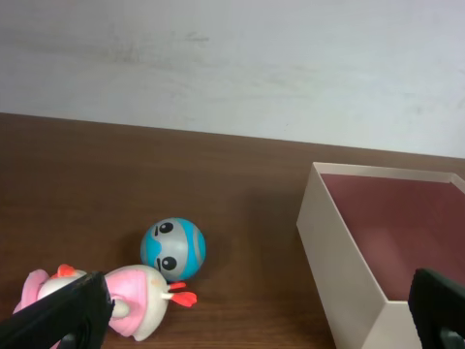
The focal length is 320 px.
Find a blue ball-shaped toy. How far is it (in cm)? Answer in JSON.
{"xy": [172, 251], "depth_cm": 27.0}
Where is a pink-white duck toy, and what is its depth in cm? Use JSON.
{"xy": [139, 287], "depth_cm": 23.3}
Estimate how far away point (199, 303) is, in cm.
28.7
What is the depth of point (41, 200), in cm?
37.4
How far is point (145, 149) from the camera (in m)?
0.52
